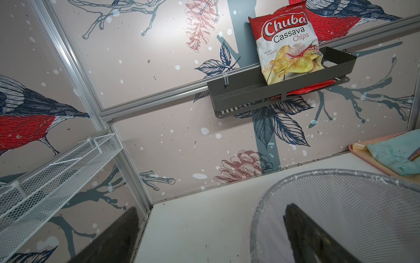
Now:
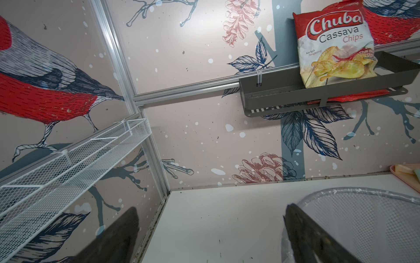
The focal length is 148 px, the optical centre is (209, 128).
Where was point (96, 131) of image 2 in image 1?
[56, 154]
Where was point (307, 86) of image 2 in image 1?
[269, 83]
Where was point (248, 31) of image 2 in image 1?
[210, 36]
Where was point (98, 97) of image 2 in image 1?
[56, 117]
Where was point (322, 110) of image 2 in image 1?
[286, 103]
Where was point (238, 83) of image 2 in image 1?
[207, 87]
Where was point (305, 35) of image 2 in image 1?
[261, 37]
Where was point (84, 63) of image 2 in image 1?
[35, 82]
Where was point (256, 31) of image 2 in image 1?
[218, 36]
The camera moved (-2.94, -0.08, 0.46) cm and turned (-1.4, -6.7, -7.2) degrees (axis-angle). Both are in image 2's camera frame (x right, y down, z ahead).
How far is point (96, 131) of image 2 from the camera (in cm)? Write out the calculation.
In image 1: (56, 154)
Lens distortion: small
Corrected for the turn = (56, 154) rotated by (1.4, 6.7, 7.2) degrees = (87, 132)
Disparity in x = 87 - 96 = -9 px, too small to triangulate
Estimated depth ~ 43.1 cm
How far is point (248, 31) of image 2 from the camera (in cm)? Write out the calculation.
In image 1: (210, 36)
Lens distortion: small, but non-square pixels can throw off triangulation
Estimated depth ~ 48.9 cm
